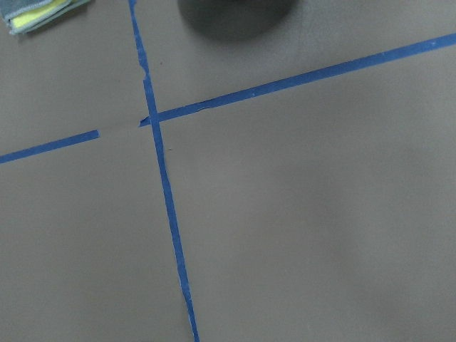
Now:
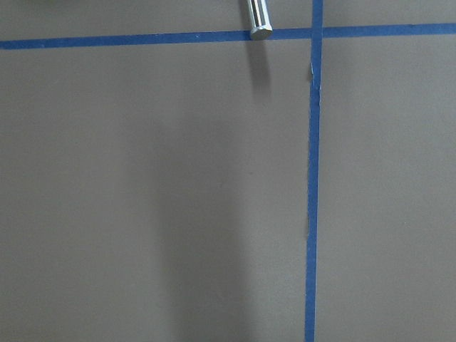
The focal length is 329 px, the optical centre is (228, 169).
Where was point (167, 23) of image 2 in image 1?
[392, 38]
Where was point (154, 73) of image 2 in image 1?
[388, 94]
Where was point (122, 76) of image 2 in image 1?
[349, 106]
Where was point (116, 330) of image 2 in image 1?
out of view
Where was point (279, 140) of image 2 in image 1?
out of view
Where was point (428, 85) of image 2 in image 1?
out of view
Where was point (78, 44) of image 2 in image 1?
[292, 84]
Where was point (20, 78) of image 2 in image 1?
[232, 133]
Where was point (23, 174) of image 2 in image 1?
[253, 233]
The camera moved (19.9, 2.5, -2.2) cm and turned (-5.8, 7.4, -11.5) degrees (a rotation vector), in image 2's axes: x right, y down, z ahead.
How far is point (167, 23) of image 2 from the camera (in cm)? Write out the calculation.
Match in image 1: (392, 38)
Lens distortion: small
Without the rotation = (392, 38) rotated by (5.8, -7.4, 11.5) degrees = (373, 38)
Shift in x = 373 - 167 = 206 px
Pixels from centre = 373 - 228 = 145 px
Depth = (focal length * move right - pixels from centre * move ahead) / shift = (329 * 19.9 - 145 * (-2.2)) / 206 = (6547.1 - (-319)) / 206 = 6866.1 / 206 = 33.3 cm
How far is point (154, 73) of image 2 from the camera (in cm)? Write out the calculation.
Match in image 1: (388, 94)
Lens distortion: small
Without the rotation = (388, 94) rotated by (5.8, -7.4, 11.5) degrees = (356, 92)
Shift in x = 356 - 154 = 202 px
Pixels from centre = 356 - 228 = 128 px
Depth = (focal length * move right - pixels from centre * move ahead) / shift = (329 * 19.9 - 128 * (-2.2)) / 202 = (6547.1 - (-281.6)) / 202 = 6828.7 / 202 = 33.8 cm
